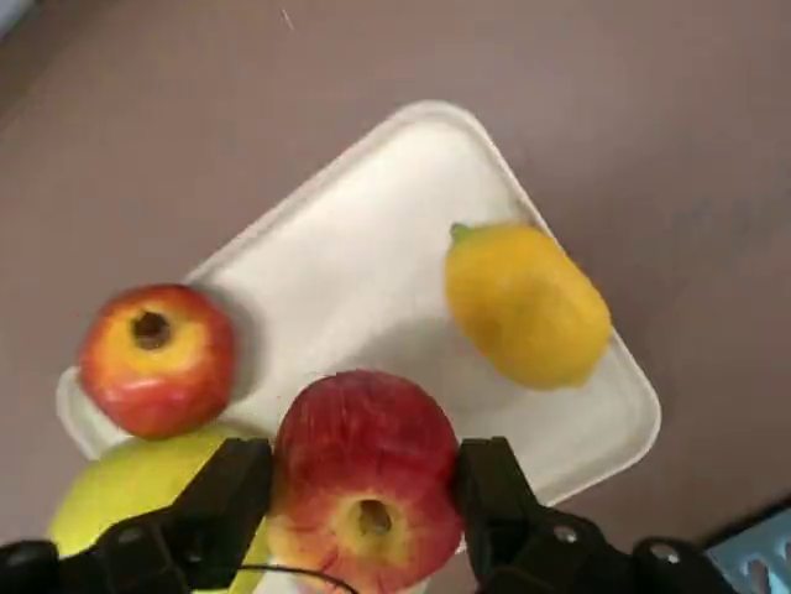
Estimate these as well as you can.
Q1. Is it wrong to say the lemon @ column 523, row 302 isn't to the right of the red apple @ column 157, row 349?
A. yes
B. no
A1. A

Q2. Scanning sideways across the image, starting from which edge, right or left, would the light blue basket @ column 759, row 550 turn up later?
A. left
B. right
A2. A

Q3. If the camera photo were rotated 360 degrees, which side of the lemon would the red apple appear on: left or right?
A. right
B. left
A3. B

